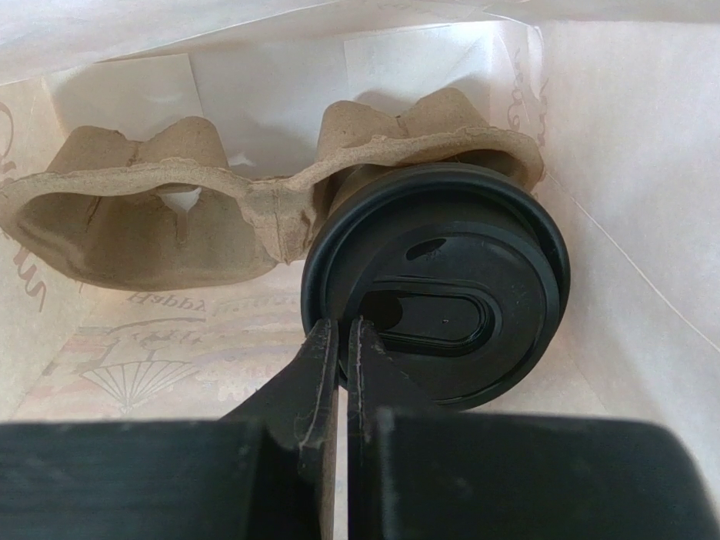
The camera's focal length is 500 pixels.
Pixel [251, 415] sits 3 in from the camera.
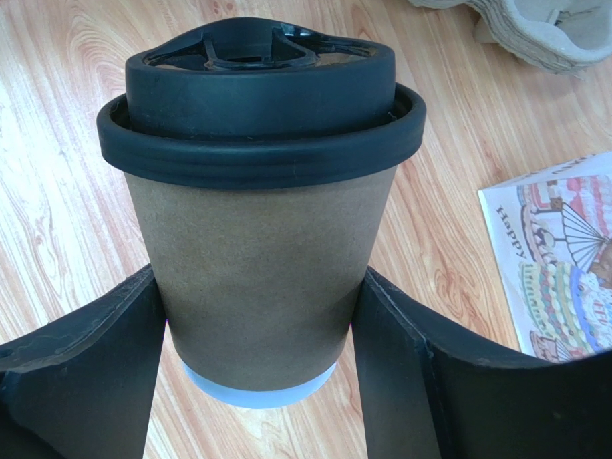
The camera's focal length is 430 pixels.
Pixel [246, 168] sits 3 in from the camera.
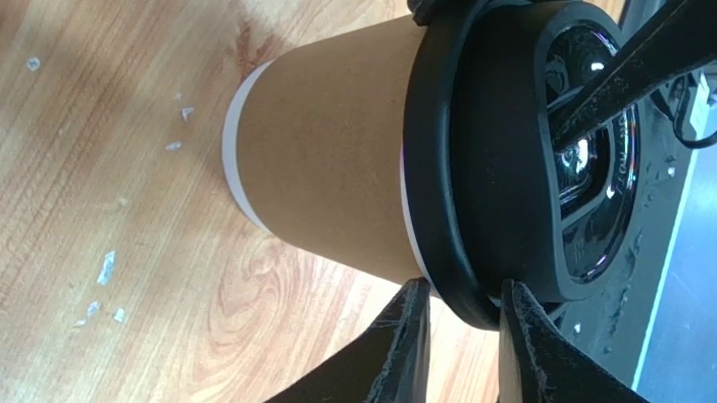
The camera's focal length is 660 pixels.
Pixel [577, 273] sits 6 in from the camera.
